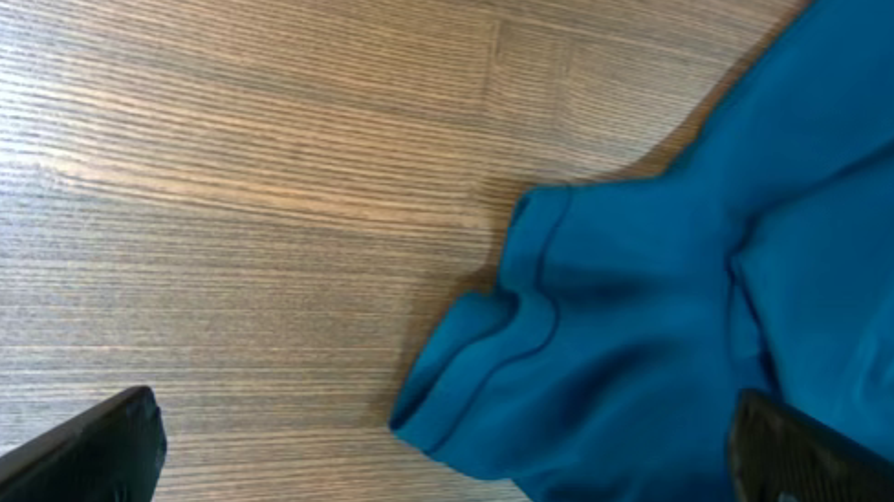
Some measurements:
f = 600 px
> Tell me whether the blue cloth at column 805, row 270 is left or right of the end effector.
Right
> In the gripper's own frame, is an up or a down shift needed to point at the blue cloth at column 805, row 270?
Down
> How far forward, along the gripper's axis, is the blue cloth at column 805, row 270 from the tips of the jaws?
19.4 centimeters
